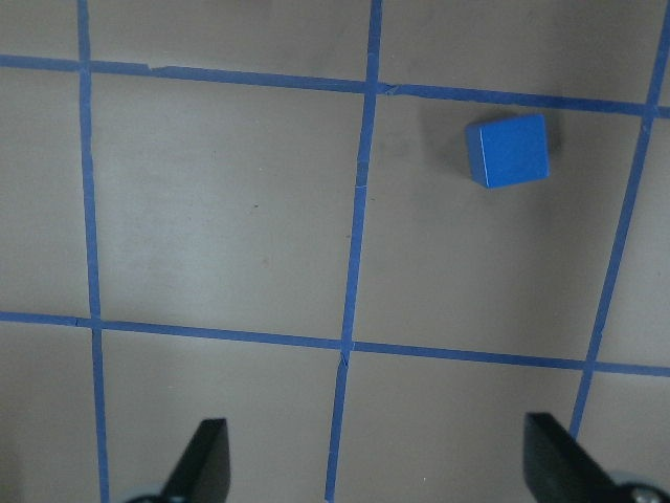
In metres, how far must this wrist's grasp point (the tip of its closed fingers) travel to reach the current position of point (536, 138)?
0.293

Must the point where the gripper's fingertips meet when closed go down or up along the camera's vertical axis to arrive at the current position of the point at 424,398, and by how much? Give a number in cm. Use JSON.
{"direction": "down", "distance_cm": 9.2}

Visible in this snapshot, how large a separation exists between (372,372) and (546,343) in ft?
0.566

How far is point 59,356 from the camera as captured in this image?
1.602ft

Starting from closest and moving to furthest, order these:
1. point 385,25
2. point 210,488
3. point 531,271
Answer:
1. point 210,488
2. point 385,25
3. point 531,271

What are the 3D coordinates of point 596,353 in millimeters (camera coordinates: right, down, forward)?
(249, 103, 472)

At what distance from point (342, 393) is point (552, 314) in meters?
0.218

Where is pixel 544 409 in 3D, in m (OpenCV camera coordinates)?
(0.206, 0.163, 0.489)

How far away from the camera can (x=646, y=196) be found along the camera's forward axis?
1.415 ft

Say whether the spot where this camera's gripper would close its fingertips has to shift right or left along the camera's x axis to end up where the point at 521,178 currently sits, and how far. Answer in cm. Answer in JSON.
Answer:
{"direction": "right", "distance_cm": 13.1}

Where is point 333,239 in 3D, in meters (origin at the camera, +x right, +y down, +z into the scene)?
(-0.007, -0.008, 0.449)

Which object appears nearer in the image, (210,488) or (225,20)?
(210,488)

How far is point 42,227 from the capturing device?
45.4cm

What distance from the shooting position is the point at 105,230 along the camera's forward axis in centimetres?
45.3

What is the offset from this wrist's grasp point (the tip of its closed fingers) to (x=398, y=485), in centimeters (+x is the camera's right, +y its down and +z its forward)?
(5.0, 19.4, 35.8)

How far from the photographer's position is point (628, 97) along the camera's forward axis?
1.346 feet

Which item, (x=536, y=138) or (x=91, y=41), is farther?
(x=91, y=41)

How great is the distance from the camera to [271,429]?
50.3 centimetres

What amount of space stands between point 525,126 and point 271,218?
0.228 metres

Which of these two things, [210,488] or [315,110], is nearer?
[210,488]

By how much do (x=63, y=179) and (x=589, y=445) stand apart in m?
0.580

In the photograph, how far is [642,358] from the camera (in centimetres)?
47.2

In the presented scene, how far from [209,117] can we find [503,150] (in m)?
0.249

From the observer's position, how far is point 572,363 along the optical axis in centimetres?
47.5

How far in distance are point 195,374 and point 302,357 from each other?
0.111 m

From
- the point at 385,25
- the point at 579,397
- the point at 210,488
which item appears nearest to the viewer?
the point at 210,488

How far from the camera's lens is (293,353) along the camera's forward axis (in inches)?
18.92
